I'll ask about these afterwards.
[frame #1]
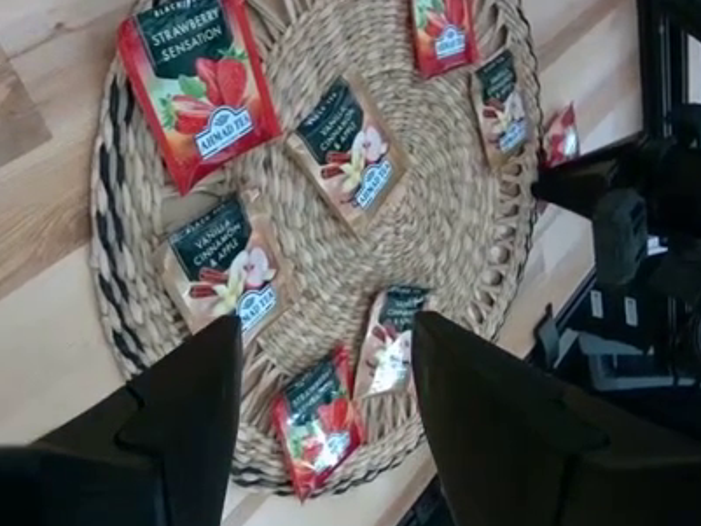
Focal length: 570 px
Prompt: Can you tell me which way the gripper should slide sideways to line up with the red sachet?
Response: left

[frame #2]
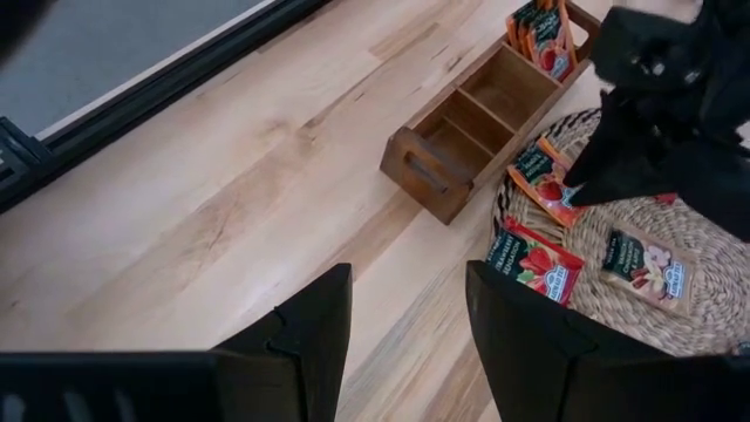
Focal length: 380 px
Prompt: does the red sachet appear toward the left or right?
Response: right

